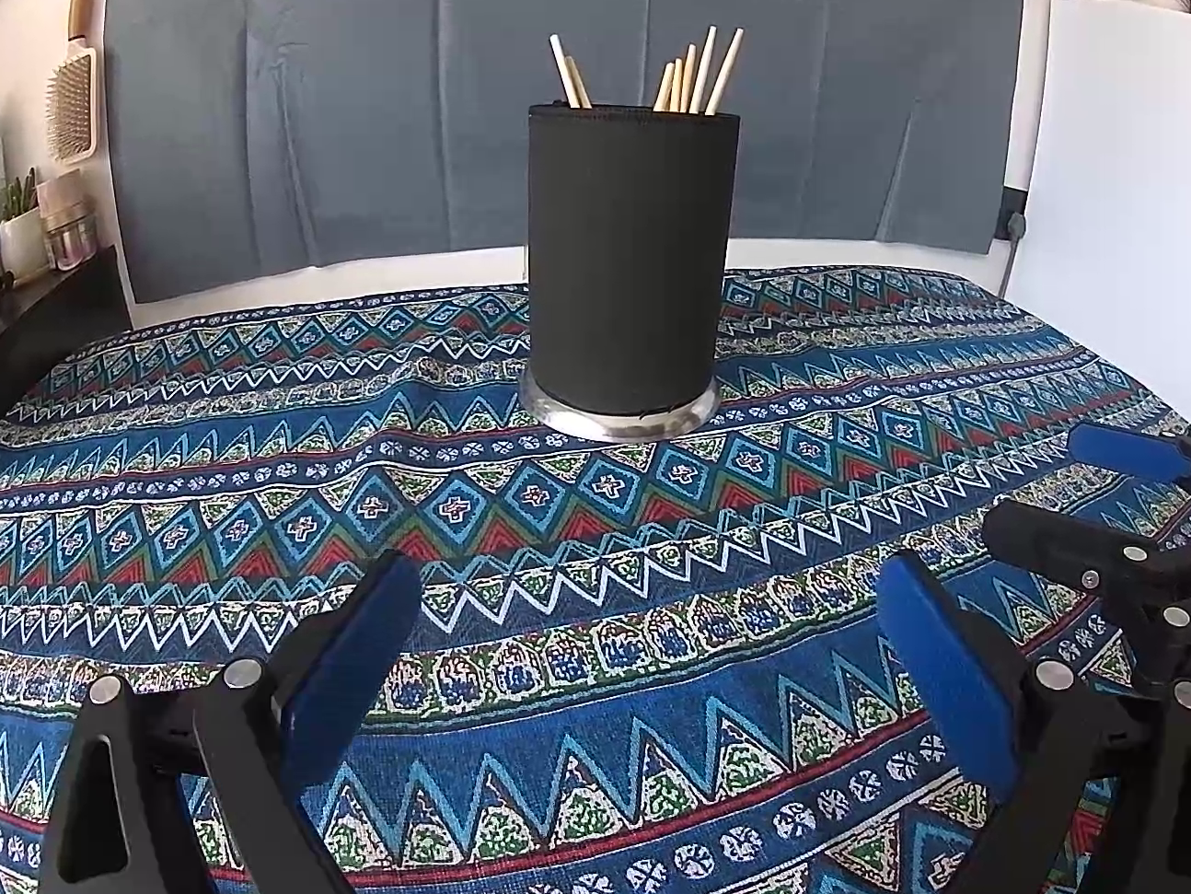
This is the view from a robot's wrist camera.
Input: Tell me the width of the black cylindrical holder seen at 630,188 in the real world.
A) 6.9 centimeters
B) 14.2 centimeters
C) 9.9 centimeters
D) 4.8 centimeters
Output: C)
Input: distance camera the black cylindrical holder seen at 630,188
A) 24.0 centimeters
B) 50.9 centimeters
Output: A)
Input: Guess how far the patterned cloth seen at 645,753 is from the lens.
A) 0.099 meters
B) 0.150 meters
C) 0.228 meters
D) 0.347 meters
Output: B)
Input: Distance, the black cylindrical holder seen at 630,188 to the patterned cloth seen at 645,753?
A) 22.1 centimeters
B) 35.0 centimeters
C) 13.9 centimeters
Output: A)
